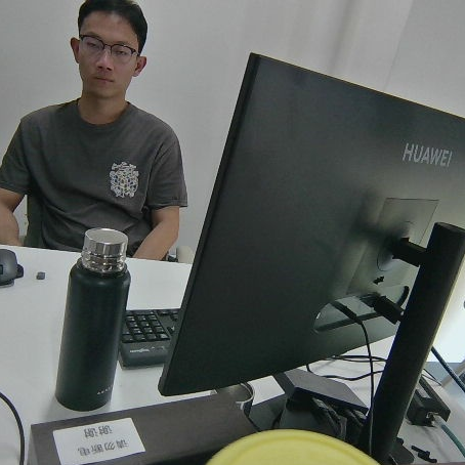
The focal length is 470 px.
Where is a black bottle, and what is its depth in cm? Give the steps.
Position in the image: (99, 279)
Opposite edges: (77, 410), (108, 229)
Apparent size = √((108 - 77)² + (410 - 229)²) = 184 px
Real size ≈ 23.1 cm
Depth = focal length · real size / apparent size = 470 · 23.1 / 184 = 59.0 cm
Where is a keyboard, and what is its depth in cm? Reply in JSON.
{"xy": [148, 330], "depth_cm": 76.2}
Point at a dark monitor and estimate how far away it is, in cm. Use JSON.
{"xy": [337, 168], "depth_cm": 43.5}
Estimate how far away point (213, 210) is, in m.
0.378
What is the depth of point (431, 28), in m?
1.616
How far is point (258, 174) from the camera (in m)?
0.382
